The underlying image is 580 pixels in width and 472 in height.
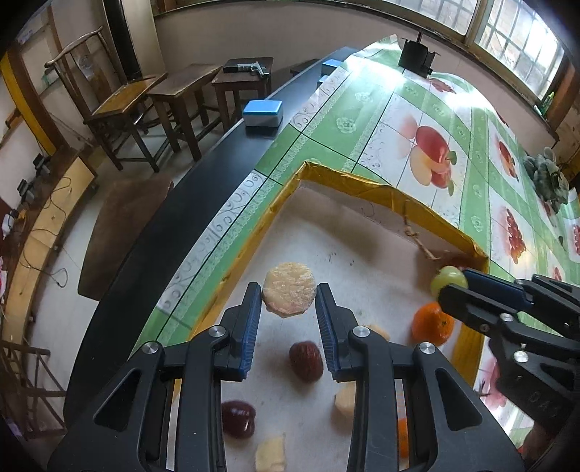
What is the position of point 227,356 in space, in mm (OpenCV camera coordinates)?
(-22, 43, 70)

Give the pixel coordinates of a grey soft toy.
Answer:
(547,174)

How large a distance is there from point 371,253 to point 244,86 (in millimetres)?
971

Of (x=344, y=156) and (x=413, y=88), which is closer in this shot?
(x=344, y=156)

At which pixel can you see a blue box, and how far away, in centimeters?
(262,113), 21.5 centimeters

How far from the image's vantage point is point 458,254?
15.3 centimetres

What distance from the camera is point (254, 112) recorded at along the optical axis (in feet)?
0.71

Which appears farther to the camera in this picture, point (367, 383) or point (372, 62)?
point (372, 62)

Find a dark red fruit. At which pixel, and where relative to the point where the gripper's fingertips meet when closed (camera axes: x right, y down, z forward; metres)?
[237, 418], offset (-0.030, 0.075, -0.030)

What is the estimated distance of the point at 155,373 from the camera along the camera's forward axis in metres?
0.05

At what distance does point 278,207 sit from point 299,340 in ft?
0.30

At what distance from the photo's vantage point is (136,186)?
538mm

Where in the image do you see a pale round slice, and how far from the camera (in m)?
(289, 291), 0.114 m

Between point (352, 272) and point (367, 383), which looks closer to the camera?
point (367, 383)

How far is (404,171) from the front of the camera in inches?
7.84

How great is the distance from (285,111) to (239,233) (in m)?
0.17

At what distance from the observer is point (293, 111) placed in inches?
9.58

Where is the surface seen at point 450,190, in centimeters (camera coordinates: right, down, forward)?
(19.0, -5.4, 20.7)

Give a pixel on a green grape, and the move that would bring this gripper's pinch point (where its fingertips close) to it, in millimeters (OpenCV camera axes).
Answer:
[448, 279], offset (99, -9, -21)

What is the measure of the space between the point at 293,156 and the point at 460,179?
213 mm

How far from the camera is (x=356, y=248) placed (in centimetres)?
17.2

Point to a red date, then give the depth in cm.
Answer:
(306, 360), 12.3 cm

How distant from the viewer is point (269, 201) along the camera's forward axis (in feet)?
0.59
